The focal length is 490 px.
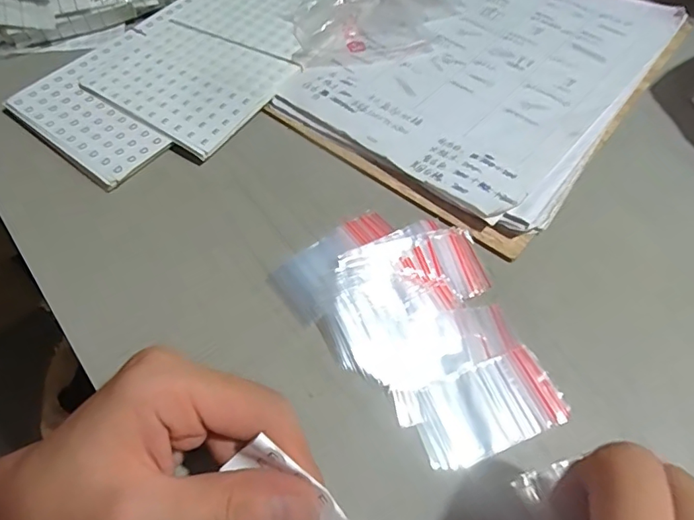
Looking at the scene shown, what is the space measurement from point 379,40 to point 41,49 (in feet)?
0.95

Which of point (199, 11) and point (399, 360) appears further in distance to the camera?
point (199, 11)

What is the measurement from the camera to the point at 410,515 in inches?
8.79

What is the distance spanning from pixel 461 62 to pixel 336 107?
0.370ft

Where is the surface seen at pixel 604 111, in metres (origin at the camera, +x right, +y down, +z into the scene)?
(0.182, -0.106, 0.370)

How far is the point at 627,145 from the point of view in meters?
0.36

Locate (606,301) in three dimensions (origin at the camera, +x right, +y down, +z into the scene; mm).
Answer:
(146, 24, 294)

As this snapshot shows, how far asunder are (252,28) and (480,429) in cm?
33.8

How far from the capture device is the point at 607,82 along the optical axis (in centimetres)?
39.0

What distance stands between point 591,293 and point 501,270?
0.05 m

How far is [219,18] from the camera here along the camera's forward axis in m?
0.40

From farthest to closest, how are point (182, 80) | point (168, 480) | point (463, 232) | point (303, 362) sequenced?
point (182, 80) > point (463, 232) > point (303, 362) > point (168, 480)

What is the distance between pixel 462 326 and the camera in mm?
271

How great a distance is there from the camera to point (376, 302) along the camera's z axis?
0.885 feet

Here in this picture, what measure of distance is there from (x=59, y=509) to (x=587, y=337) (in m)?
0.27

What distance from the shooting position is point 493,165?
33.0 cm

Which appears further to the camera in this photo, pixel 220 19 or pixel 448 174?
pixel 220 19

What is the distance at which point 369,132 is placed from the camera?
341mm

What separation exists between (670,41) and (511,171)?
0.22 metres

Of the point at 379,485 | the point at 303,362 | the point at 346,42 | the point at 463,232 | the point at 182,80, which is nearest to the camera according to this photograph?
the point at 379,485

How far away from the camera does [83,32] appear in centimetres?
39.8

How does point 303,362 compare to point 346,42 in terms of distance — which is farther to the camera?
point 346,42

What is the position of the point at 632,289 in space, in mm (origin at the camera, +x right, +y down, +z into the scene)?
(163, 17, 299)
